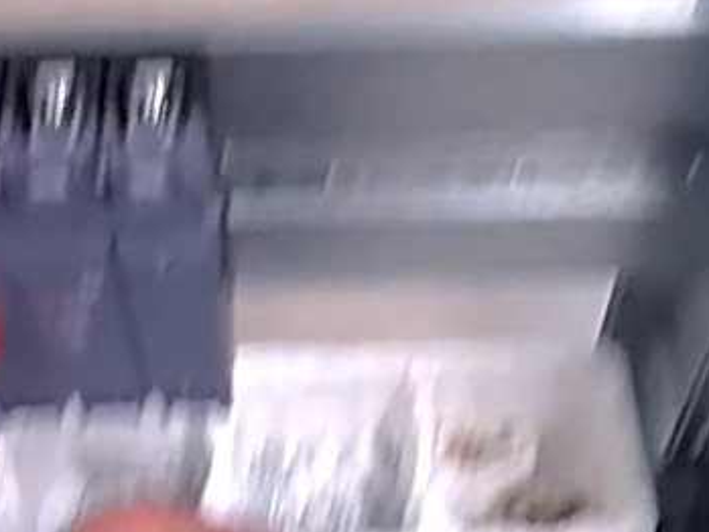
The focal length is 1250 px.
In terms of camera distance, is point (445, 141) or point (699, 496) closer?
point (445, 141)

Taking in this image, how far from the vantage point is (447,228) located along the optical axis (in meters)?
0.56

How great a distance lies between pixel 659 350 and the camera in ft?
2.88

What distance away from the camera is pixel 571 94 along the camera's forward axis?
1.683ft

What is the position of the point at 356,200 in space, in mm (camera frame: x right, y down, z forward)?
(1, -29, 543)

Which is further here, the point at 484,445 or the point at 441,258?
the point at 484,445

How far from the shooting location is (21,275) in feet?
1.49

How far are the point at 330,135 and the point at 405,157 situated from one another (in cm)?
3.5

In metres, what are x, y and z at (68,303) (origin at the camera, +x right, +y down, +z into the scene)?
(-0.106, 0.014, 0.467)

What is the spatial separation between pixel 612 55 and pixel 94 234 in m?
0.22

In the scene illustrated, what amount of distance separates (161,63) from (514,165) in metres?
0.16

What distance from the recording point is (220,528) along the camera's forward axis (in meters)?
0.40

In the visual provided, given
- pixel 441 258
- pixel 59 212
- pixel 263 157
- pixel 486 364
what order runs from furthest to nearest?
pixel 486 364
pixel 441 258
pixel 263 157
pixel 59 212

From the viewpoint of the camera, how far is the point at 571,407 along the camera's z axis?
0.71 m

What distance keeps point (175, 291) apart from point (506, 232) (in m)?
0.17

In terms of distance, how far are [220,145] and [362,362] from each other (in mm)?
207

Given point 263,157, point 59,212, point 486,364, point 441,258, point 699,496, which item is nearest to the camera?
point 59,212

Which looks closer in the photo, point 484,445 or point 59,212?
point 59,212

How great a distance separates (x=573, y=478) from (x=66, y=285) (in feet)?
1.14

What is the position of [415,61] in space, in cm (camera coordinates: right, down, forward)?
(2.5, -8.1, 49.9)

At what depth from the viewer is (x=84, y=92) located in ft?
1.50

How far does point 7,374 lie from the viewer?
52.4 centimetres

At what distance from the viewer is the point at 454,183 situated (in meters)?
0.54
